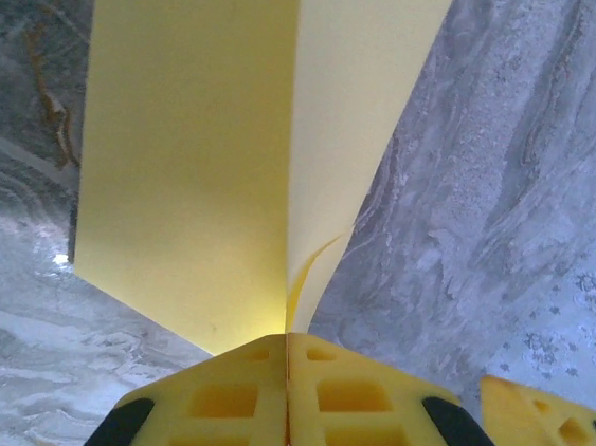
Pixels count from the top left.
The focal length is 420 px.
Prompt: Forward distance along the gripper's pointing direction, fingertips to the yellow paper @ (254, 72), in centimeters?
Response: 1.3 cm

